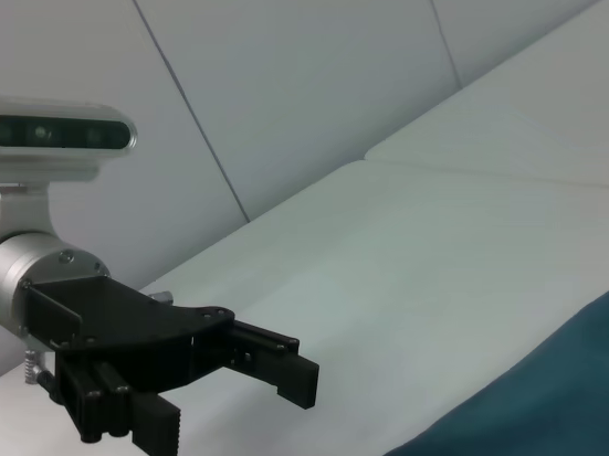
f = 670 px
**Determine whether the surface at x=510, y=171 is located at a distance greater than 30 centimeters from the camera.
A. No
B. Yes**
B

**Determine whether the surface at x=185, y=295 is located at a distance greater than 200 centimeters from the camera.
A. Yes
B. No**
B

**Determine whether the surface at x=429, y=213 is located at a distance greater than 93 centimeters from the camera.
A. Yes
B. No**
B

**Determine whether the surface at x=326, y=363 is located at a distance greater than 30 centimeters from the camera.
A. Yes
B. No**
A

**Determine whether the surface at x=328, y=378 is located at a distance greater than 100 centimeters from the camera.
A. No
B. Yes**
A

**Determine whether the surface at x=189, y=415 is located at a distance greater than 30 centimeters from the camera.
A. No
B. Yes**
B

